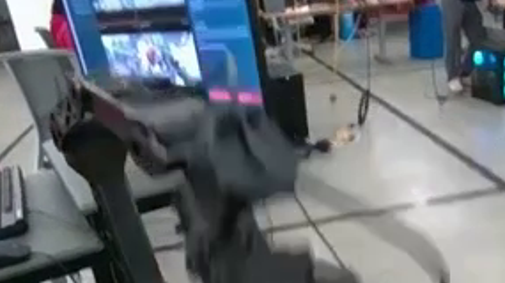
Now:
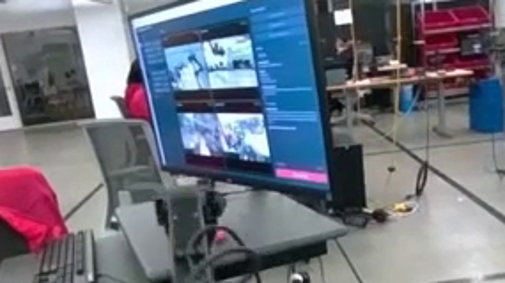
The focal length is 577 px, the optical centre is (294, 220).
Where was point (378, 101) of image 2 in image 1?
[318, 30]
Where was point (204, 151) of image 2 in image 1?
[133, 76]
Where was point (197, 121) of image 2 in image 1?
[123, 43]
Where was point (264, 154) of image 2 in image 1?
[196, 77]
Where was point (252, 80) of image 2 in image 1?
out of view
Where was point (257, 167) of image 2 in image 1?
[190, 91]
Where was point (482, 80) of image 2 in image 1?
[422, 5]
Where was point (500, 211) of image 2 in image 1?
[441, 137]
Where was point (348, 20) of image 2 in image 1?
out of view
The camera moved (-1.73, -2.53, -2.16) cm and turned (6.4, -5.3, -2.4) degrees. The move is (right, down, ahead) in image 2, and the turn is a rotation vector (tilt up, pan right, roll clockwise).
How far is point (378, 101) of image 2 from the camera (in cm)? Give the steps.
Match in image 1: (318, 30)
Lens distortion: small
Corrected for the turn = (318, 30) rotated by (-6.4, 5.3, 2.4) degrees = (377, 100)
Shift in x = 377 - 378 = -1 px, too small to triangulate
Estimated depth ≈ 653.2 cm
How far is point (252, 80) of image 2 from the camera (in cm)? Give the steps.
Match in image 1: out of view, so can't triangulate
Estimated depth ≈ 116.1 cm
